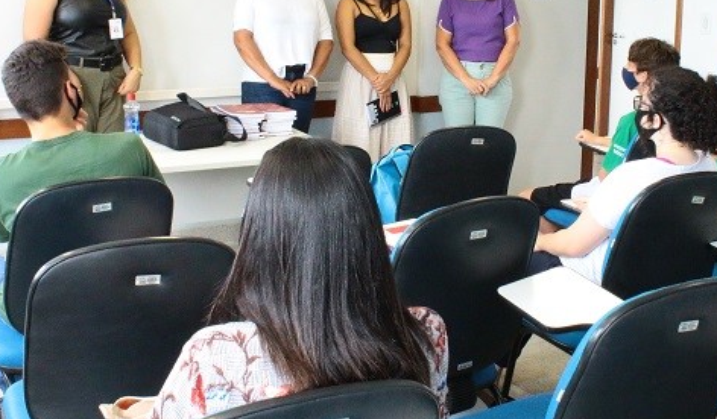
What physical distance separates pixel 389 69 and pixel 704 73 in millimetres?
1782

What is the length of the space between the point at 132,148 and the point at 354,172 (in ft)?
4.86

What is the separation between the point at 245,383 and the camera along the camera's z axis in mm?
1541

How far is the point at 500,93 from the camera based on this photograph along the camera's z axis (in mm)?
5940

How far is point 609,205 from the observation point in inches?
113

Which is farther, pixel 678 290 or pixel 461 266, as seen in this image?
pixel 461 266

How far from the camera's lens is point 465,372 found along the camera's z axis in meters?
2.61

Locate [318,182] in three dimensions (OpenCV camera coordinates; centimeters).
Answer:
(-6, -4, 154)

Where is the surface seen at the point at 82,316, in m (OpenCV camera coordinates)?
(-0.55, 0.21, 2.11)

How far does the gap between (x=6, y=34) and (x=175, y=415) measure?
3.66 metres

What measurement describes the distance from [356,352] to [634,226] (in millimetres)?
1339

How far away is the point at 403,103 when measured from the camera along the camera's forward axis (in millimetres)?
5721

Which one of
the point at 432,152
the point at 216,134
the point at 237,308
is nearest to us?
the point at 237,308

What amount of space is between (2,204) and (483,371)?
1.35 m

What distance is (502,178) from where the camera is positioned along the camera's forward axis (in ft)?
12.5

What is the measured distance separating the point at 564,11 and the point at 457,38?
3.28 ft

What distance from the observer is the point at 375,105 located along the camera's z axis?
5520mm

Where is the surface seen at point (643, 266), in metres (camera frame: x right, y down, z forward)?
(0.76, 0.15, 2.75)

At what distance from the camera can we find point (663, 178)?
106 inches

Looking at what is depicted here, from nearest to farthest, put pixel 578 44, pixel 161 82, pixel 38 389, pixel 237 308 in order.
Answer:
pixel 237 308 < pixel 38 389 < pixel 161 82 < pixel 578 44

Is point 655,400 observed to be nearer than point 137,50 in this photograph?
Yes

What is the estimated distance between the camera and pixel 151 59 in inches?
203

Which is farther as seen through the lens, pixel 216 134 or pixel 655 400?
pixel 216 134
